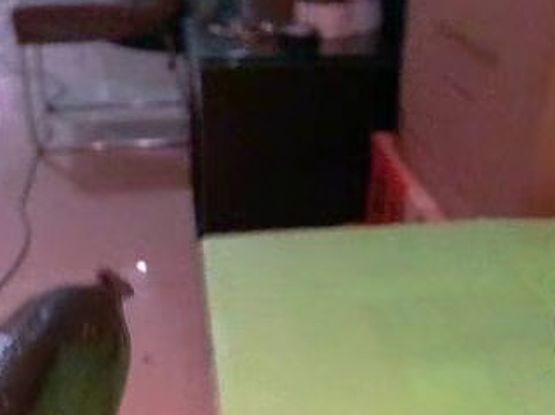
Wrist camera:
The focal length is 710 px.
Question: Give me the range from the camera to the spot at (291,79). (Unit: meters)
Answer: 0.949 m

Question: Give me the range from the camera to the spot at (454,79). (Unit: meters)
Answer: 0.775 m

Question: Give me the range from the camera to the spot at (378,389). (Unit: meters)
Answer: 0.400 m

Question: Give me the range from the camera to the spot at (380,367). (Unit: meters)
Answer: 0.418 m

